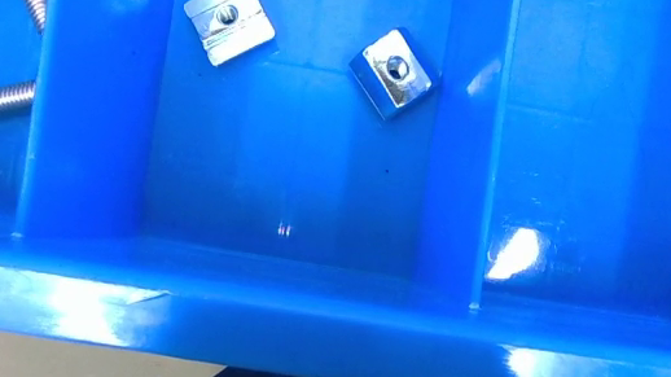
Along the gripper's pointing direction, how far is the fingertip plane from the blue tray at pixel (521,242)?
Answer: about 1.6 cm
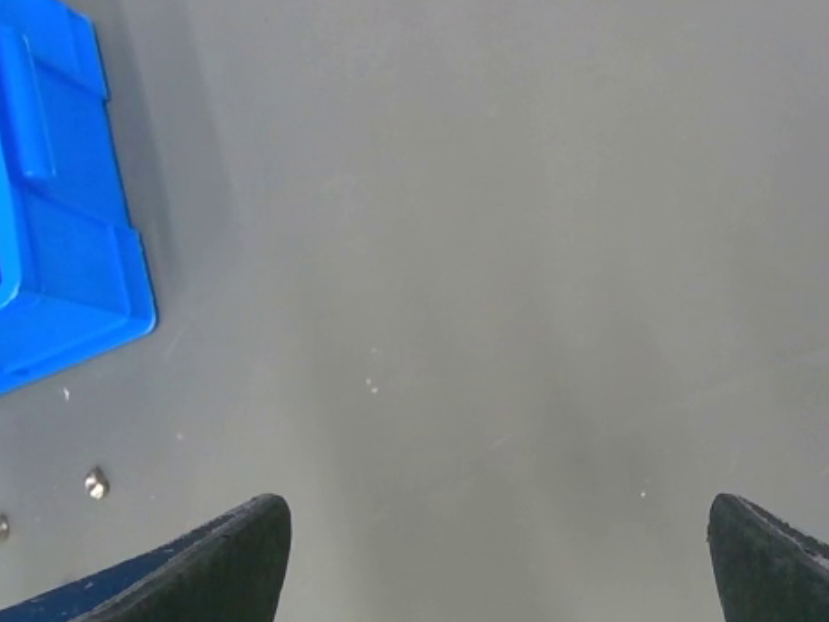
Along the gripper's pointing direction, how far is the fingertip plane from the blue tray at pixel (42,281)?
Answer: about 15.7 cm
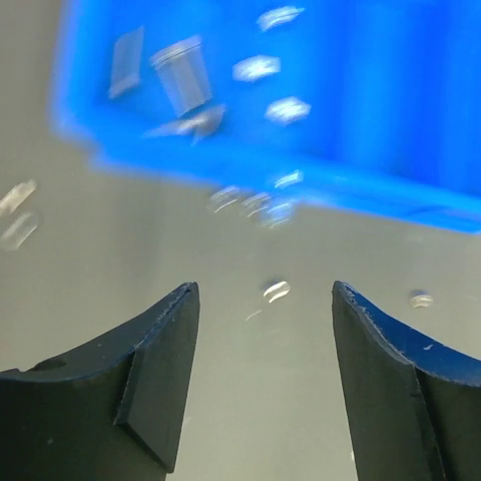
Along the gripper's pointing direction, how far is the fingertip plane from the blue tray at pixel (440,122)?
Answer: about 22.4 cm
